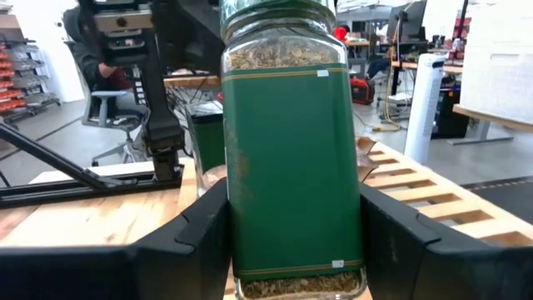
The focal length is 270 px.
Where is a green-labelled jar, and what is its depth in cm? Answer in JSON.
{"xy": [293, 191], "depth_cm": 8.2}
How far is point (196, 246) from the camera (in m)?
0.060
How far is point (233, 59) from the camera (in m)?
0.086
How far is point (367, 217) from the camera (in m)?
0.085
